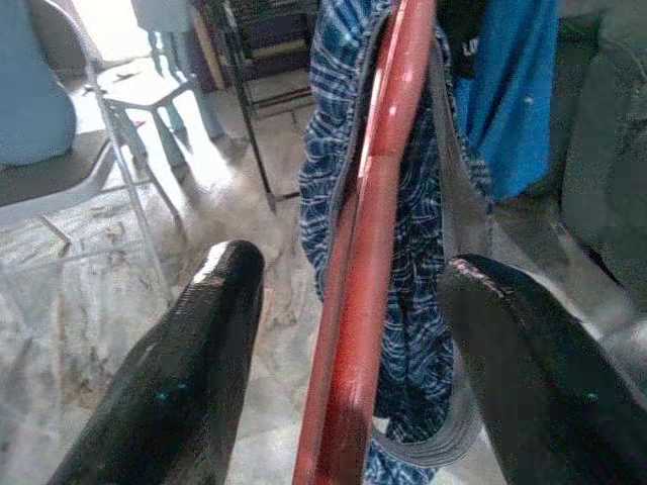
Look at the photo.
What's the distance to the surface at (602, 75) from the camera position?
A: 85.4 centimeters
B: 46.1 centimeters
A
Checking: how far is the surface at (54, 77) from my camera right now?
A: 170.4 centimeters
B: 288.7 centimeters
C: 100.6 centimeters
C
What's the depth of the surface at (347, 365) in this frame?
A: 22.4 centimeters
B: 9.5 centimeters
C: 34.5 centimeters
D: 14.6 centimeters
B
